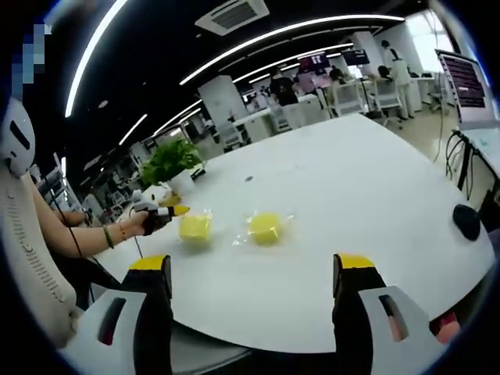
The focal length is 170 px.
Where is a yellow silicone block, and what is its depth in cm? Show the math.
Position in the image: (266, 226)
Edge pixels: (249, 228), (281, 228)
Size in pixels = 281 - 249 = 32 px
Real size ~ 7.6 cm
Depth = focal length * real size / size in pixels = 170 * 7.6 / 32 = 40.4 cm
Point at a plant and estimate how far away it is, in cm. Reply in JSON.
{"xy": [176, 156], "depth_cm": 84.5}
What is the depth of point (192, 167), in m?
0.902
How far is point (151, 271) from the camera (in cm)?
7.8
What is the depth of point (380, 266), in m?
0.193
